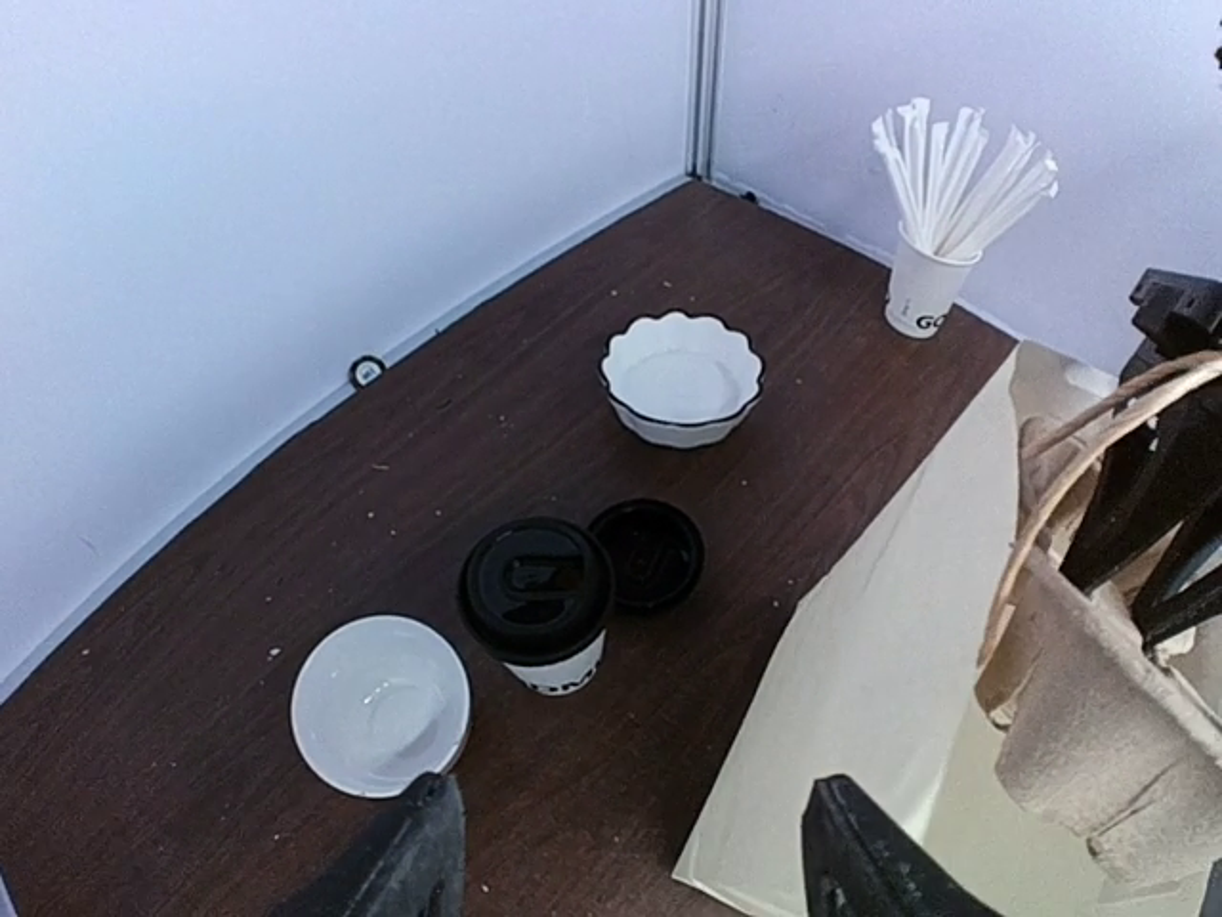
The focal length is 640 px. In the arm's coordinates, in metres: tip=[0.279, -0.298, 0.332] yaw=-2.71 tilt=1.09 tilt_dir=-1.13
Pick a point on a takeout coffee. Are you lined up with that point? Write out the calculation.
Takeout coffee: pixel (537, 608)
Going straight down, the gripper lands at: (640, 880)
Error right in the picture ≈ -0.053 m
Error up in the picture ≈ 0.131 m
Picture right, in the arm's axes = (cos(yaw), sin(yaw)) = (cos(-2.71), sin(-2.71)) = (-0.908, -0.418)
Picture up, in the arm's axes = (-sin(yaw), cos(yaw)) = (0.418, -0.908)
Move = error right × picture right + error up × picture up = -0.053 × (-0.908, -0.418) + 0.131 × (0.418, -0.908) = (0.103, -0.097) m
Goal = tip + move = (0.279, -0.298) + (0.103, -0.097) = (0.382, -0.395) m
Length of the move = √(0.103² + (-0.097)²) = 0.141 m
Lined up (within 0.02 m)? 0.141 ≥ 0.02, so no
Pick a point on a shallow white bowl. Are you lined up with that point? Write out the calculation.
Shallow white bowl: pixel (377, 703)
Going straight down, the gripper lands at: (640, 880)
Error right in the picture ≈ -0.177 m
Error up in the picture ≈ 0.104 m
Picture right, in the arm's axes = (cos(yaw), sin(yaw)) = (cos(-2.71), sin(-2.71)) = (-0.908, -0.418)
Picture up, in the arm's axes = (-sin(yaw), cos(yaw)) = (0.418, -0.908)
Move = error right × picture right + error up × picture up = -0.177 × (-0.908, -0.418) + 0.104 × (0.418, -0.908) = (0.204, -0.020) m
Goal = tip + move = (0.279, -0.298) + (0.204, -0.020) = (0.483, -0.318) m
Length of the move = √(0.204² + (-0.020)²) = 0.205 m
Lined up (within 0.02 m)? 0.205 ≥ 0.02, so no
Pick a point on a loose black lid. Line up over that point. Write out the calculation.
Loose black lid: pixel (650, 556)
Going straight down, the gripper lands at: (640, 880)
Error right in the picture ≈ 0.007 m
Error up in the picture ≈ 0.228 m
Picture right, in the arm's axes = (cos(yaw), sin(yaw)) = (cos(-2.71), sin(-2.71)) = (-0.908, -0.418)
Picture up, in the arm's axes = (-sin(yaw), cos(yaw)) = (0.418, -0.908)
Move = error right × picture right + error up × picture up = 0.007 × (-0.908, -0.418) + 0.228 × (0.418, -0.908) = (0.089, -0.210) m
Goal = tip + move = (0.279, -0.298) + (0.089, -0.210) = (0.368, -0.508) m
Length of the move = √(0.089² + (-0.210)²) = 0.228 m
Lined up before the move (within 0.02 m)? 0.228 ≥ 0.02, so no
